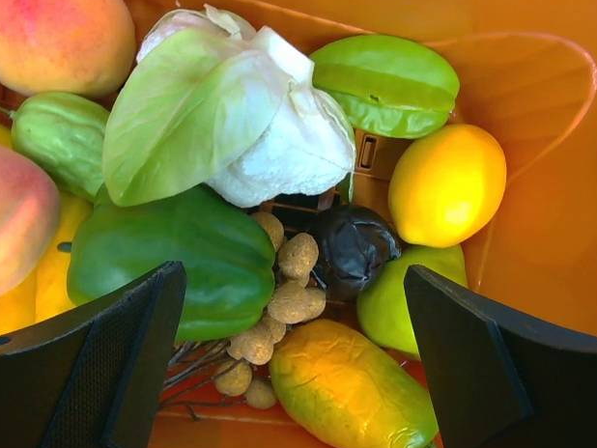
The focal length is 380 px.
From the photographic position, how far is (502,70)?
8.24 inches

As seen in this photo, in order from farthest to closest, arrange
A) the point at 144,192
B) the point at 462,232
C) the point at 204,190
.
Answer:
the point at 462,232, the point at 204,190, the point at 144,192

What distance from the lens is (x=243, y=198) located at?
6.98 inches

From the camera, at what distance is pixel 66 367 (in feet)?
0.240

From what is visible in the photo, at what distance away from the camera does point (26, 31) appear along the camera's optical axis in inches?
6.74

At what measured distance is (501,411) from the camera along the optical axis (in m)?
0.078

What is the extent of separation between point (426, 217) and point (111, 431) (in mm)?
188

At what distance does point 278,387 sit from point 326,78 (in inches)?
7.43

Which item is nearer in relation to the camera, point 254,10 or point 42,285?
point 42,285

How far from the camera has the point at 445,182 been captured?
0.218 m

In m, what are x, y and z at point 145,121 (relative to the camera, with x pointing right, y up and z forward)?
(-0.057, 0.038, 0.142)

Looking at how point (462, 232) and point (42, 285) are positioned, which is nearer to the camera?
point (42, 285)

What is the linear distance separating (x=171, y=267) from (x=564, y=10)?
0.640ft

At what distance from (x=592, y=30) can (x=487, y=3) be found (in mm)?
46

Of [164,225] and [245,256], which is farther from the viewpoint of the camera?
[245,256]

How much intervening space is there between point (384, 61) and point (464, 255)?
14.0 cm

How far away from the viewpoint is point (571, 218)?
0.192m

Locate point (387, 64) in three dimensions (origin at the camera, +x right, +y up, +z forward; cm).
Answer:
(5.2, 9.4, 22.0)

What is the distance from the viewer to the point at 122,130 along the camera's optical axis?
5.64 inches

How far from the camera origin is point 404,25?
8.32 inches

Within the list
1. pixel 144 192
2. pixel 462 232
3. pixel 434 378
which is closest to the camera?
pixel 434 378

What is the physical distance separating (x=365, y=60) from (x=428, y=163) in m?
0.071

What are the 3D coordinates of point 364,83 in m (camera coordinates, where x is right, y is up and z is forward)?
(0.039, 0.082, 0.220)
